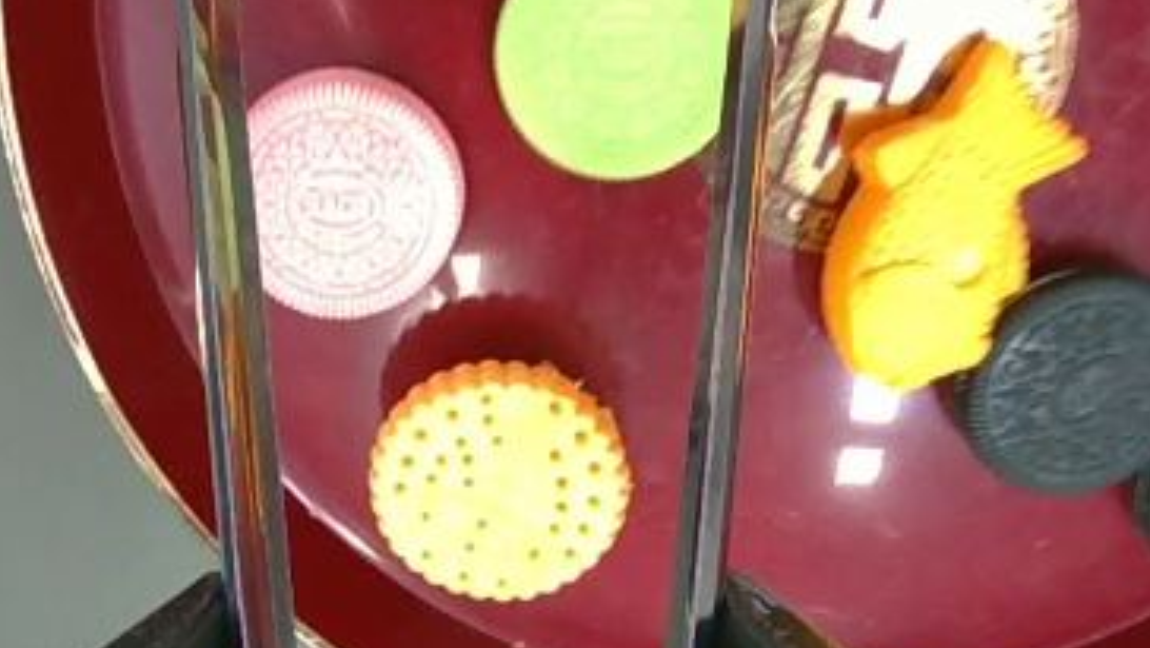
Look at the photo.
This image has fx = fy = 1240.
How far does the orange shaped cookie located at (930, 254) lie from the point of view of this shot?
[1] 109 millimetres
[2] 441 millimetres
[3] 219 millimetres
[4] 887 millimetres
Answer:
3
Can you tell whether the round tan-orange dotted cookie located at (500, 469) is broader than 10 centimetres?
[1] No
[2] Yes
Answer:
1
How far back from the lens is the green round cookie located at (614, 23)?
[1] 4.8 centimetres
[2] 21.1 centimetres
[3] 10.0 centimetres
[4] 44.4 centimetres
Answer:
2
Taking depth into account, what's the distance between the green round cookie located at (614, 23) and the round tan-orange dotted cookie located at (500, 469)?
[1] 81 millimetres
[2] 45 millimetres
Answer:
1
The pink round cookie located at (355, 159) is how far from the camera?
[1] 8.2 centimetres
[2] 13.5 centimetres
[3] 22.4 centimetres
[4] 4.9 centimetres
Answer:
3
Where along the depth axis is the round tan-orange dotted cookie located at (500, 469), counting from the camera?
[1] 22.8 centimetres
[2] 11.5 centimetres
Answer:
1
